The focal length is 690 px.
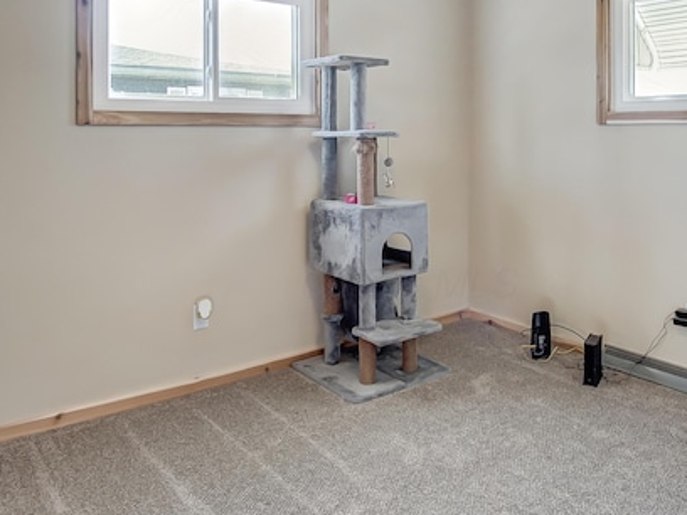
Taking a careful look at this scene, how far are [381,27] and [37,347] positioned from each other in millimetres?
2462

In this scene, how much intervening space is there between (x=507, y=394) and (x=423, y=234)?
92 cm

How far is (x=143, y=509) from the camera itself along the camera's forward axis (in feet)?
7.86

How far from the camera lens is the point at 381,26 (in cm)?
399

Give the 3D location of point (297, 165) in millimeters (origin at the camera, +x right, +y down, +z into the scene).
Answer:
(-240, -487, 3734)

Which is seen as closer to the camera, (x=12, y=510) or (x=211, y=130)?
(x=12, y=510)

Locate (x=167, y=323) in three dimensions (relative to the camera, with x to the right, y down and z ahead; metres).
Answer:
(-0.84, 0.32, 3.41)

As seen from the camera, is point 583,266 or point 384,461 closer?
point 384,461

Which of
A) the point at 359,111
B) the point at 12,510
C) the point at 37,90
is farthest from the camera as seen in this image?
the point at 359,111

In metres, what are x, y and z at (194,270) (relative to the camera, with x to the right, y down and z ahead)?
(-0.72, 0.06, 3.46)

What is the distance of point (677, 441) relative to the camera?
8.80 feet

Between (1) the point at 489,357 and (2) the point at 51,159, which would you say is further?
(1) the point at 489,357

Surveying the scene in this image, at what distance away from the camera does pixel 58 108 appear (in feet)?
9.98

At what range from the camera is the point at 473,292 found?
4.60 metres

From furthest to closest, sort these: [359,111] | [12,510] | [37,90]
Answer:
[359,111] → [37,90] → [12,510]

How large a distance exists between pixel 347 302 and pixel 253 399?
30.7 inches

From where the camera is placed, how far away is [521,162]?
4118 millimetres

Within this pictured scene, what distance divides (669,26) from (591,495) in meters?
2.32

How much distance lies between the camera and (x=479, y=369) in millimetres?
3652

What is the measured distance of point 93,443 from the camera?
116 inches

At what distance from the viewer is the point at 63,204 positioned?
10.1ft

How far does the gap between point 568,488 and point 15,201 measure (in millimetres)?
2460

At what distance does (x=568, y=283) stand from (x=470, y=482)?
70.5 inches
